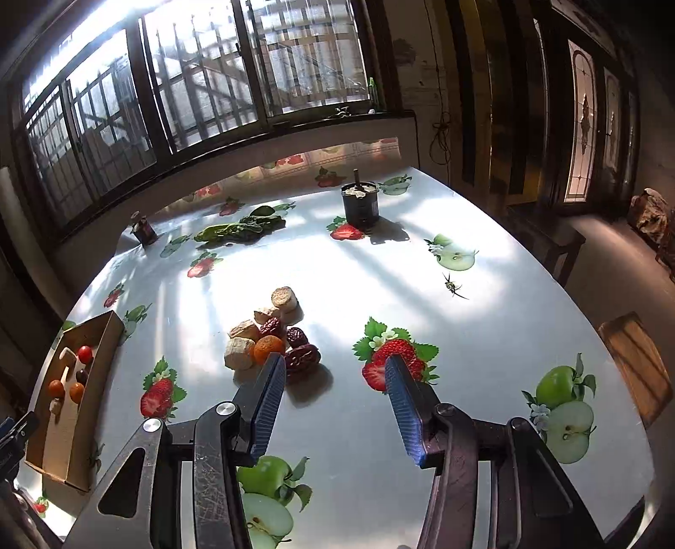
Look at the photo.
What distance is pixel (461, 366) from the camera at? 205 millimeters.
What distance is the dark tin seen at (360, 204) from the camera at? 389 millimeters.
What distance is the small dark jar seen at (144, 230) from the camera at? 583 millimeters.
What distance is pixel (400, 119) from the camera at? 1081 millimeters.
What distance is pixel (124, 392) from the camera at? 235 millimeters.
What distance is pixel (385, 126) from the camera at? 1098 millimeters.
